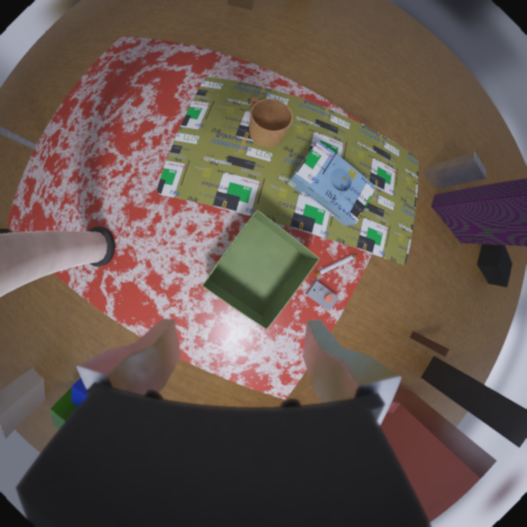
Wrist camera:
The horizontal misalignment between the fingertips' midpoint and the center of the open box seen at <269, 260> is 4.4 centimetres.
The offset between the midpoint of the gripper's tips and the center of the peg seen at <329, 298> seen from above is 21.0 centimetres.
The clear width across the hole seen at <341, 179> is 5.0 centimetres.
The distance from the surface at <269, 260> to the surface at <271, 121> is 31.4 centimetres.
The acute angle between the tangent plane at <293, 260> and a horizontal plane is 0 deg.
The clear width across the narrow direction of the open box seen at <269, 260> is 13.8 centimetres.
